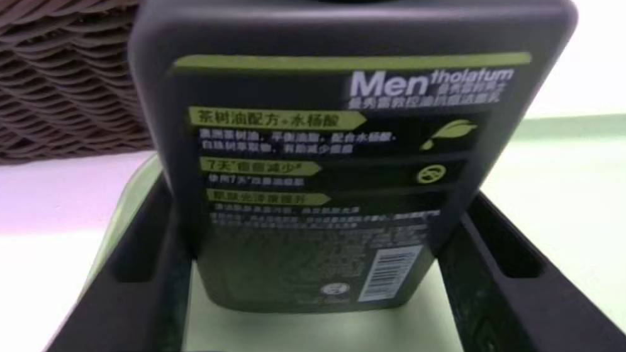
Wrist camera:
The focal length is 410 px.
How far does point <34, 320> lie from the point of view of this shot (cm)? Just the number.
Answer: 14.4
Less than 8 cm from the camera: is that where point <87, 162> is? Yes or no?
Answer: No
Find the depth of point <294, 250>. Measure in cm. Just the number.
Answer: 10.2
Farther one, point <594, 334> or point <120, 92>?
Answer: point <120, 92>
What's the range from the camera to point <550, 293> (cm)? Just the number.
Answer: 8.5
